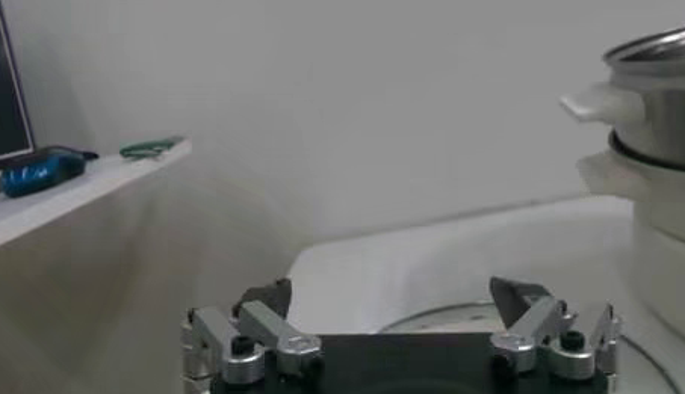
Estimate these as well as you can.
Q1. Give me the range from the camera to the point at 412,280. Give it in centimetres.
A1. Its depth is about 58.3 centimetres.

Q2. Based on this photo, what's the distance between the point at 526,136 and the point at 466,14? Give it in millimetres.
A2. 188 millimetres

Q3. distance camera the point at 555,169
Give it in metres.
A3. The depth is 0.688 metres.

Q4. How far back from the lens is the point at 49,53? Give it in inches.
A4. Roughly 30.9 inches from the viewpoint.

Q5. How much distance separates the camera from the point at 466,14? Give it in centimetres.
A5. 64.5 centimetres, roughly.

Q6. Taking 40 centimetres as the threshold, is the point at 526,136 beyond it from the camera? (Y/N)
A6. Y.

